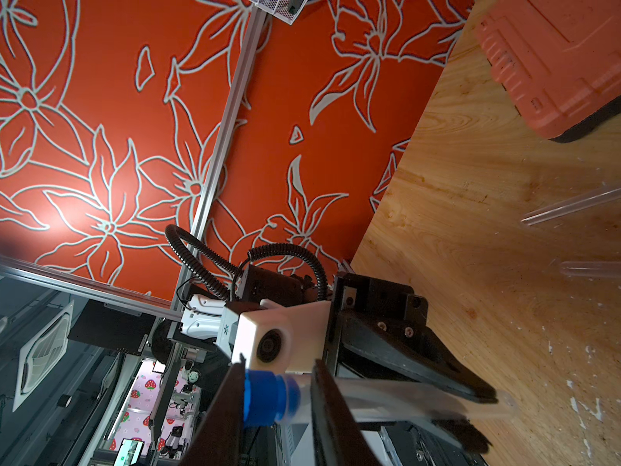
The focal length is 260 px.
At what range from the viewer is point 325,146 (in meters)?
0.67

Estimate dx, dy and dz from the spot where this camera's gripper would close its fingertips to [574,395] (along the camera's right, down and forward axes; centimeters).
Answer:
(25.3, 9.2, 18.2)

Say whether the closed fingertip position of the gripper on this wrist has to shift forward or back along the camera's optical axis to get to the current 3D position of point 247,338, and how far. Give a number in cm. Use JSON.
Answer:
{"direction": "forward", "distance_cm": 5.8}

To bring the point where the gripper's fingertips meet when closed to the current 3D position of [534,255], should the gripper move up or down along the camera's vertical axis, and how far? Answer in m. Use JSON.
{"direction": "up", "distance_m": 0.025}

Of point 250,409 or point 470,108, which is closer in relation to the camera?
point 250,409

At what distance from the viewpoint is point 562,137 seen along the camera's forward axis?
0.35m

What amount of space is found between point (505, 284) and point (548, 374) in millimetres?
95

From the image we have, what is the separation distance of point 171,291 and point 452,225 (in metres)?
0.70

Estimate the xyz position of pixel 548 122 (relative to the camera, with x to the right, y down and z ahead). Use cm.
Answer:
(26.5, -11.6, 32.7)

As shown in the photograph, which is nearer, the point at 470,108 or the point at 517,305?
the point at 517,305

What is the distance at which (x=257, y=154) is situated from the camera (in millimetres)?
637

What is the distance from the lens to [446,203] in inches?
18.98

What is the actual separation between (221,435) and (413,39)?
772 millimetres

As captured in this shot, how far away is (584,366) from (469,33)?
0.57 meters

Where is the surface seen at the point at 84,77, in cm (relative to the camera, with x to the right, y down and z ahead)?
(-49.5, -31.7, 50.7)

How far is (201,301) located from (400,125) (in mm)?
602

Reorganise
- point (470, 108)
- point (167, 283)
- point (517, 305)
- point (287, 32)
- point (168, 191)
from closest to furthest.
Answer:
point (517, 305), point (470, 108), point (287, 32), point (168, 191), point (167, 283)

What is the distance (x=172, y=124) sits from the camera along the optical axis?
1.871ft

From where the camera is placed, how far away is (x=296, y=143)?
0.65 meters

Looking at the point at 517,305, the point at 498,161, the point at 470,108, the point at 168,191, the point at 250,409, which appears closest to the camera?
the point at 250,409

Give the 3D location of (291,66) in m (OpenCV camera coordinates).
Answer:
(-0.048, -0.357, 0.591)

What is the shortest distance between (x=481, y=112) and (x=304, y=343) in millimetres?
483

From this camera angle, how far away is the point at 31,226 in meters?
0.58

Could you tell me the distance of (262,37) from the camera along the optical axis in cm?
56.0

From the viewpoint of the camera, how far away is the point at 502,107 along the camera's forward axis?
1.430ft

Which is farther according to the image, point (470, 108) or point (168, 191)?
point (168, 191)

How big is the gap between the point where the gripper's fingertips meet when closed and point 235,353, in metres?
0.07
